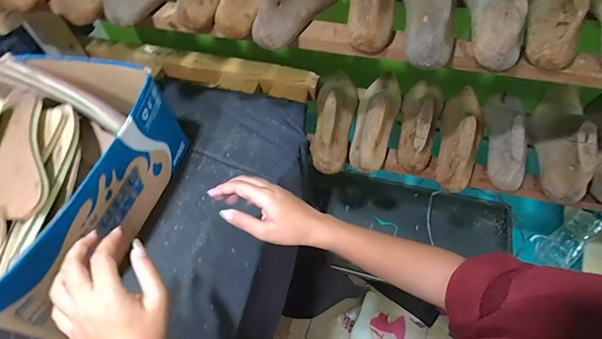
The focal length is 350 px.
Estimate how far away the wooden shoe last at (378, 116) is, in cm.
65.4
